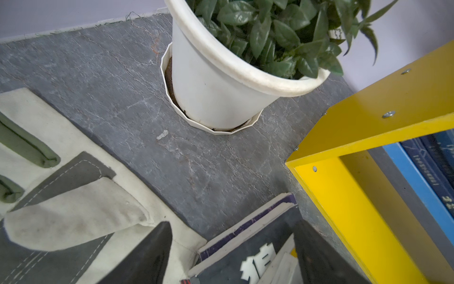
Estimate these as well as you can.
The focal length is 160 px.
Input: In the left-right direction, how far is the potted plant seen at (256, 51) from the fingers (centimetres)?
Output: My estimate is 2.1 cm to the right.
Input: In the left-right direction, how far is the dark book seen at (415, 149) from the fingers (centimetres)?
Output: My estimate is 17.0 cm to the right.
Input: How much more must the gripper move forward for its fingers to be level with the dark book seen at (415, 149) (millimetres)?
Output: The dark book seen at (415, 149): 62 mm.
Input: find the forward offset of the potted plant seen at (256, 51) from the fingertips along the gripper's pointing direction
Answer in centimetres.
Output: 6.8 cm or so.
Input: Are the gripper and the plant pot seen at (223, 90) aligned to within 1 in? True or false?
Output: False
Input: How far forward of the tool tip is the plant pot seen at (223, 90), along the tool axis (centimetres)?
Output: Roughly 8.3 cm ahead of the tips.
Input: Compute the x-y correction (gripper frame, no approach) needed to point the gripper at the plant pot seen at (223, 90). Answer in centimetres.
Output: It's 0.4 cm to the left and 6.1 cm up.
